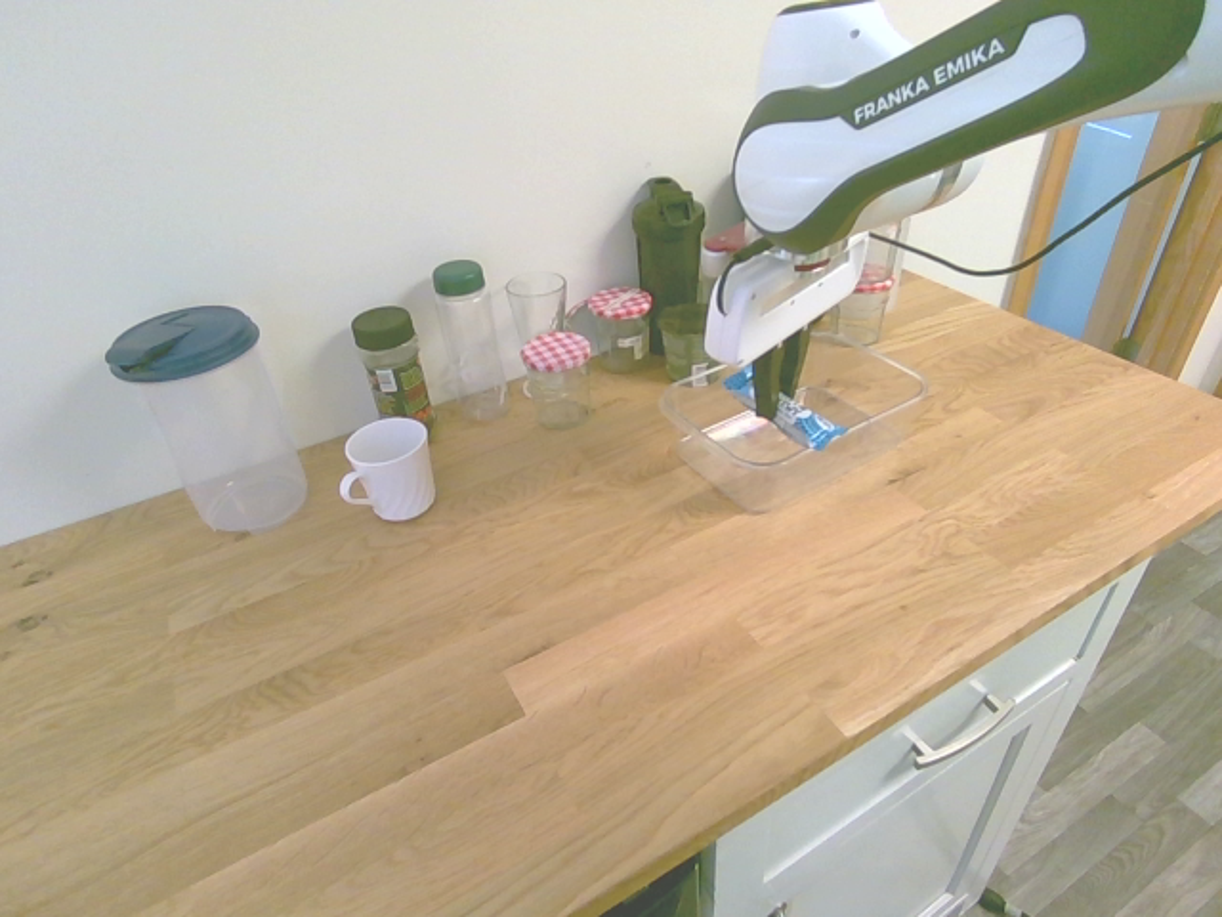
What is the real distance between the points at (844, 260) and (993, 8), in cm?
34.0
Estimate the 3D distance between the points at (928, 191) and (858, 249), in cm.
20.1
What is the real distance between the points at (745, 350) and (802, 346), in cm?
11.5
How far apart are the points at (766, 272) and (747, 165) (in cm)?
13.5
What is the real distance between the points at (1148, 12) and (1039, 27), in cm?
4.1
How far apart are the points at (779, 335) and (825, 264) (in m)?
0.068
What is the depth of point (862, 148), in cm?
40.9
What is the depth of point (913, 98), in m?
0.379
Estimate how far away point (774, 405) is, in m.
0.711
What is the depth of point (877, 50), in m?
0.491
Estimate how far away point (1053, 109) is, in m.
0.339
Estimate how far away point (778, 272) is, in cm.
59.8
